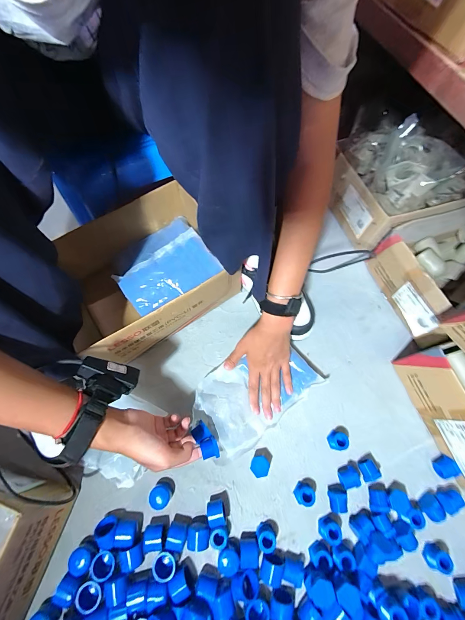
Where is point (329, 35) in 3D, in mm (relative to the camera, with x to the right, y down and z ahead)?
(72, -204, 194)

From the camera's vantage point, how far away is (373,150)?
1.642ft

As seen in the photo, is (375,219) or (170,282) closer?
(170,282)

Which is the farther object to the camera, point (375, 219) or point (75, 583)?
point (375, 219)

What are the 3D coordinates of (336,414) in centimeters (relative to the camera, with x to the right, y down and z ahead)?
(18.7, 18.7, 46.8)

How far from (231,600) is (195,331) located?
0.397m

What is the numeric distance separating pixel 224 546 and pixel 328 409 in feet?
0.866

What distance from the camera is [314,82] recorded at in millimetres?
218

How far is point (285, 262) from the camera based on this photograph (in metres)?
0.352

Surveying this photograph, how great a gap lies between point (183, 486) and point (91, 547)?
148 millimetres

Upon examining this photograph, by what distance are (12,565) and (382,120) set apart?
866mm

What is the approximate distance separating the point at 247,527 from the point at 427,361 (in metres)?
0.385

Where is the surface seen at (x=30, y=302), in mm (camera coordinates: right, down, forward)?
(-217, -8, 280)

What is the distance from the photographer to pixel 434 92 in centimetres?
30.7

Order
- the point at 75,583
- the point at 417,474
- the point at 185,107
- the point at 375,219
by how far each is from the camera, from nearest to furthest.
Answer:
the point at 185,107, the point at 75,583, the point at 417,474, the point at 375,219

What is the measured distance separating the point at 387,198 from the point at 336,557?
595 millimetres

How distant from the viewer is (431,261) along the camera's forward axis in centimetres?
53.3

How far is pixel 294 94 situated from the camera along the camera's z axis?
0.214 metres

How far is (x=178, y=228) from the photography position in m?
0.543

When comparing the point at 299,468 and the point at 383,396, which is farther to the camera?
the point at 383,396

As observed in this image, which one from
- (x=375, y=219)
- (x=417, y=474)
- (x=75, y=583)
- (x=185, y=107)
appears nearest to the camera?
(x=185, y=107)

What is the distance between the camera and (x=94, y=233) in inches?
18.72

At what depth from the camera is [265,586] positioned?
371 mm
